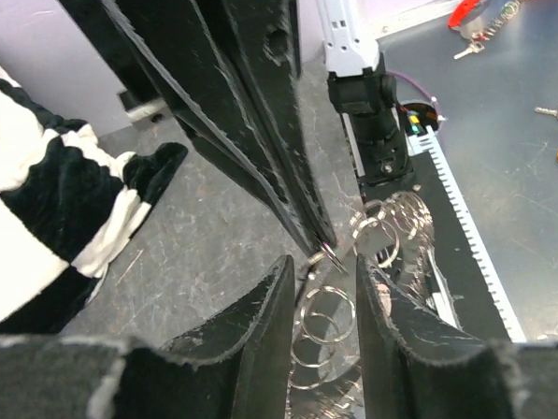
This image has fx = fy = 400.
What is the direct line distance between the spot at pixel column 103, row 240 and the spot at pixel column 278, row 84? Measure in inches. Roughly 23.8 in
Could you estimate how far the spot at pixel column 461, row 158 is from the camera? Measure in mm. Roughly 555 mm
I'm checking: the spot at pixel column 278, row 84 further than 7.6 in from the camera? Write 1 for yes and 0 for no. 0
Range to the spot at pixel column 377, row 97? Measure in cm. Roughly 51.6 cm
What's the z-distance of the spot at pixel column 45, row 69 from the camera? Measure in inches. Roughly 33.6 in
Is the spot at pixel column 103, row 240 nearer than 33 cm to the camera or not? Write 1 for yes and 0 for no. 0
